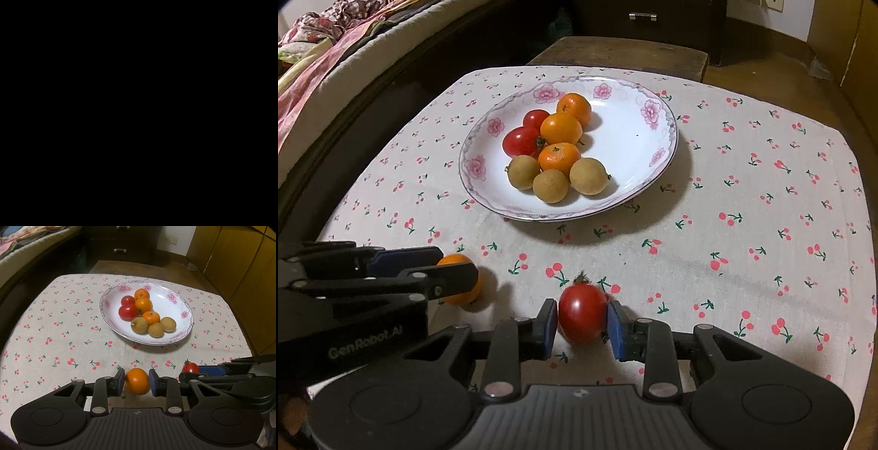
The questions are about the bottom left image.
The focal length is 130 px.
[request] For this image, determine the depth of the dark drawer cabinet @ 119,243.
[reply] 75.1 cm
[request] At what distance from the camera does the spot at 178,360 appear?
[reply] 22.1 cm
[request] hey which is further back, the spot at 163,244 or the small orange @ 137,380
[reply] The spot at 163,244
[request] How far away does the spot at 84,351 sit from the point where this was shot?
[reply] 20.1 cm
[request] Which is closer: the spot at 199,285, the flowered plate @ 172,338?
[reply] The flowered plate @ 172,338
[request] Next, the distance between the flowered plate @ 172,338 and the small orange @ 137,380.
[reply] 10.9 cm
